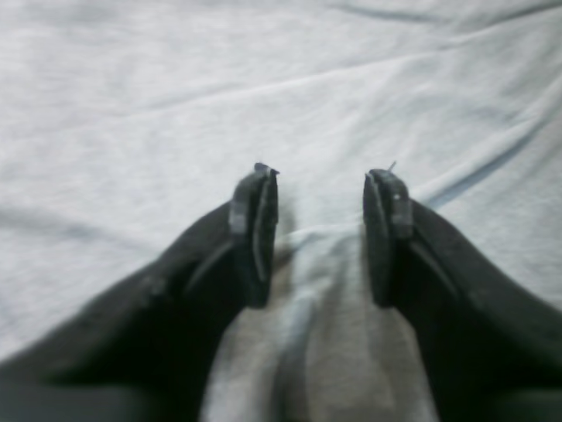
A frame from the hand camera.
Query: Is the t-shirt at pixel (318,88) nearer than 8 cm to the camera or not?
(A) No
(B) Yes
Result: A
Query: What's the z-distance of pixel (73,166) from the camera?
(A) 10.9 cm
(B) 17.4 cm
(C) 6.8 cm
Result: B
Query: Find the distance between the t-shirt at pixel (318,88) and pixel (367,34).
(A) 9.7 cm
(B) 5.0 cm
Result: B
